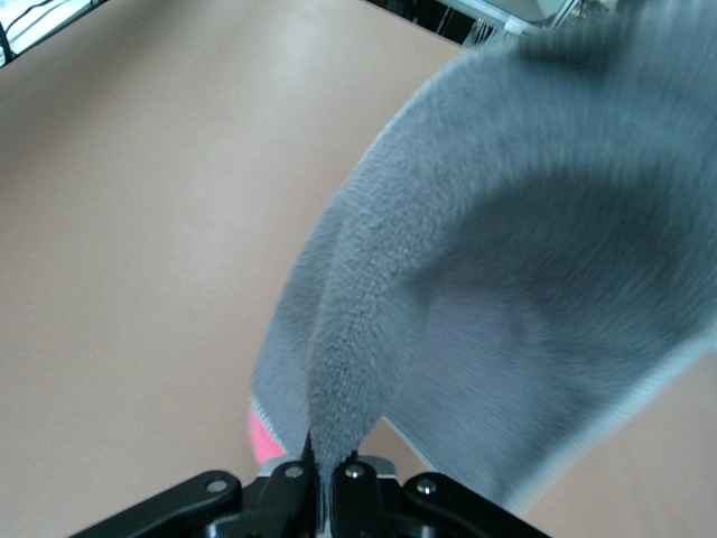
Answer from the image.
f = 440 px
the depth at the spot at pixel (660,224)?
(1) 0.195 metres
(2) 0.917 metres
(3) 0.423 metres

(1) 0.195 metres

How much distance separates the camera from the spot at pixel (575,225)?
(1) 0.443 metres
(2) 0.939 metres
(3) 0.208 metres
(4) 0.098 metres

(3) 0.208 metres

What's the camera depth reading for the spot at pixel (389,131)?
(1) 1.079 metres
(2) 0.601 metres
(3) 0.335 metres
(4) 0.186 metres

(4) 0.186 metres

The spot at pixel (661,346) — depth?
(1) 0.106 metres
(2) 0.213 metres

(2) 0.213 metres

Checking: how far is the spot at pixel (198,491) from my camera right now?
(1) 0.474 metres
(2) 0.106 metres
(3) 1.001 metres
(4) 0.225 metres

(2) 0.106 metres

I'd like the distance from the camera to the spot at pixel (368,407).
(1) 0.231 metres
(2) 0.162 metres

(2) 0.162 metres

